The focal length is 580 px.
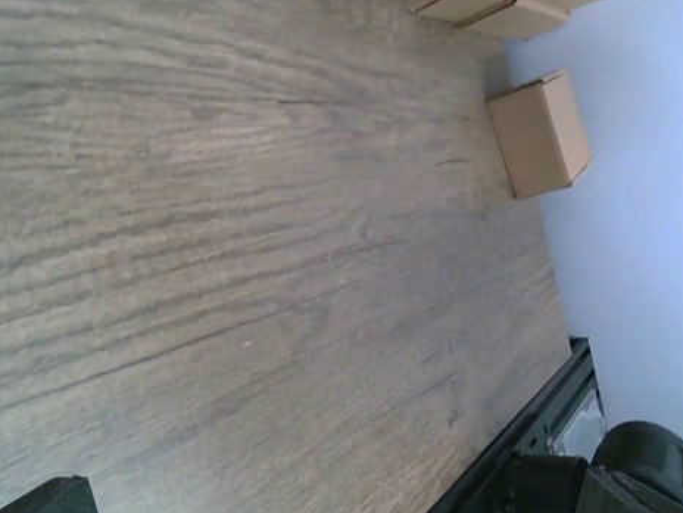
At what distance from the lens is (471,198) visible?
0.559 metres

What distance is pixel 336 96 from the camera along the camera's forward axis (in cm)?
41.6

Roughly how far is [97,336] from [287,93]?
0.202m

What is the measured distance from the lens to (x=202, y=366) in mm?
284

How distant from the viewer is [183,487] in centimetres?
26.2

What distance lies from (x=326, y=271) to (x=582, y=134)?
437mm

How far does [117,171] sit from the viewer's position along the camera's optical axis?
0.880 feet

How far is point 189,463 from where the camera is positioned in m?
0.267

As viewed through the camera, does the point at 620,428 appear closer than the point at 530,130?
Yes

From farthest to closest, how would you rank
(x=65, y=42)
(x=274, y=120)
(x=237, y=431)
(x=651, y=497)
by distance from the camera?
(x=274, y=120)
(x=237, y=431)
(x=65, y=42)
(x=651, y=497)

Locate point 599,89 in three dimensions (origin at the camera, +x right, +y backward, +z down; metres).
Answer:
(0.307, -0.701, -0.198)

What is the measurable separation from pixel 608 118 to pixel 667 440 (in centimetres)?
40.9

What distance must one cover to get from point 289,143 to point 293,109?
26 millimetres

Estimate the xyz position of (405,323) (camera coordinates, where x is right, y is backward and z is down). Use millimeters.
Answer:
(48, -433, 51)

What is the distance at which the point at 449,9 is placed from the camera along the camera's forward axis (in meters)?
0.546

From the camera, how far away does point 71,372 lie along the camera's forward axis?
23.3 centimetres

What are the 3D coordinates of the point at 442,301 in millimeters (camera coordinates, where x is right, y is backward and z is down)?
(84, -481, 38)

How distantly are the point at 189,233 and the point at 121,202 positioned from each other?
0.125ft

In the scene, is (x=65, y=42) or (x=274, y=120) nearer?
(x=65, y=42)

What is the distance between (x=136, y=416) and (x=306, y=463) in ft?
0.378

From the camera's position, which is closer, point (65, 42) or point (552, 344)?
point (65, 42)

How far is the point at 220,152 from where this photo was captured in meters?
0.320

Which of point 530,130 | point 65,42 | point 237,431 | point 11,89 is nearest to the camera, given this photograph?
point 11,89
